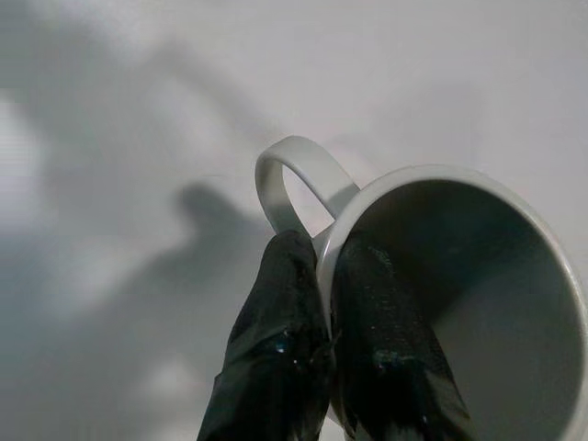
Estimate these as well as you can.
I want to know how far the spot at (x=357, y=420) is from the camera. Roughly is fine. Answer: 63 millimetres
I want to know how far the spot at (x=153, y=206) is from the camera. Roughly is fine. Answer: 191 millimetres
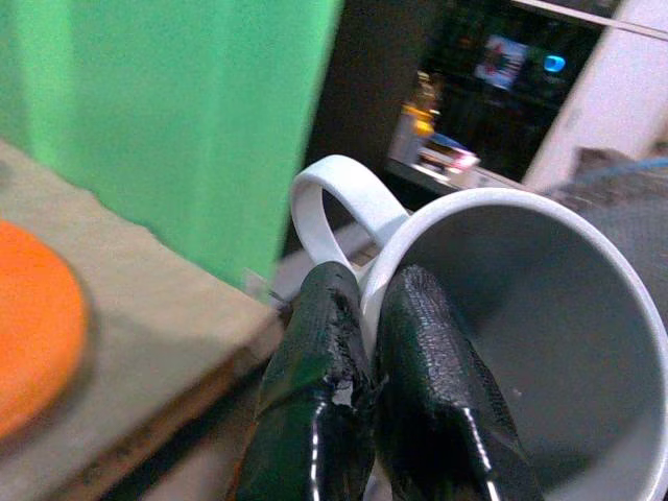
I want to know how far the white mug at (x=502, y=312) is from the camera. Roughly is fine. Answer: 133 millimetres
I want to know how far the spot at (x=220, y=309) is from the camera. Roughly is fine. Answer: 345 millimetres
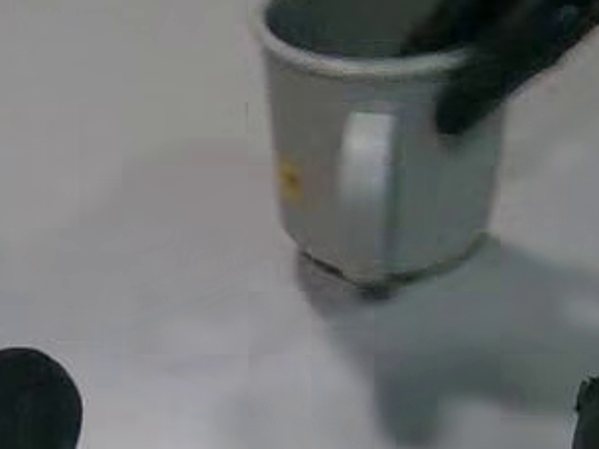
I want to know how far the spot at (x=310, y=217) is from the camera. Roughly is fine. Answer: 292 millimetres
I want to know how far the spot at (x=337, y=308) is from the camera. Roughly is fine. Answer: 310 millimetres
